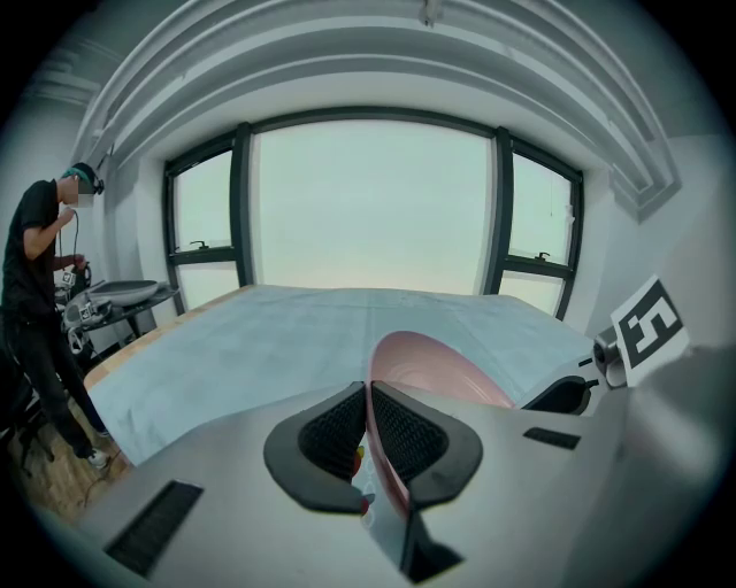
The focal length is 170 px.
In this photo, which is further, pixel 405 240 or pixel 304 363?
pixel 405 240

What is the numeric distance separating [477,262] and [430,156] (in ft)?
2.42

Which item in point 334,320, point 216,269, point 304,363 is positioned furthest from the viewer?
point 216,269

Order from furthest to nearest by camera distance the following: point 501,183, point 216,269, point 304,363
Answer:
1. point 216,269
2. point 501,183
3. point 304,363

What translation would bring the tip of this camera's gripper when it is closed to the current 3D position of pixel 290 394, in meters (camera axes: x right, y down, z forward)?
(-0.126, 0.099, 0.119)

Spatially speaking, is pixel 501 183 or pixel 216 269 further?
pixel 216 269

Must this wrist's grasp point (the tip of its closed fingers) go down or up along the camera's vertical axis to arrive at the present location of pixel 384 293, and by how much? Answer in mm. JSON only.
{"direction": "up", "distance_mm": 59}

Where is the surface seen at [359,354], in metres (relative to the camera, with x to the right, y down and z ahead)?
(-0.018, 0.120, 0.336)

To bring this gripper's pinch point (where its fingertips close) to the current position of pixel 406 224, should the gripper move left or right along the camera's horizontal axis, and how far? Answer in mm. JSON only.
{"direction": "right", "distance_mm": 222}

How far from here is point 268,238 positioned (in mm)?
1037

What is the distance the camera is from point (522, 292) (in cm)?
106.4

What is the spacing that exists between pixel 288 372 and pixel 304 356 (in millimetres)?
50

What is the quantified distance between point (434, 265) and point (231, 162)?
1.50 m

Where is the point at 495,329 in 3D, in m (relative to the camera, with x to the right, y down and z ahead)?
(0.368, 0.100, 0.433)

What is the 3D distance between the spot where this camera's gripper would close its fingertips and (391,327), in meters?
0.34

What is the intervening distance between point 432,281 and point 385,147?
0.89 meters

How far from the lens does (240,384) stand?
0.23 meters

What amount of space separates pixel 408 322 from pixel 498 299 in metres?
0.55

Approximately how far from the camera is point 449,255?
3.381ft

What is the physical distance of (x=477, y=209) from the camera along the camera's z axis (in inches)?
36.66

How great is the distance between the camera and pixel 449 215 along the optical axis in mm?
954

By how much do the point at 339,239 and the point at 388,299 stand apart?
0.57 meters

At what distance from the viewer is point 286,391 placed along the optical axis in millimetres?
234

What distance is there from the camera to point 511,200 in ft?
2.68

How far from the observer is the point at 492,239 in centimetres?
94.0

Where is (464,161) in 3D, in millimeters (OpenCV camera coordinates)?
(597, -834, 841)

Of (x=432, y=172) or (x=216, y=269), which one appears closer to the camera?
(x=432, y=172)
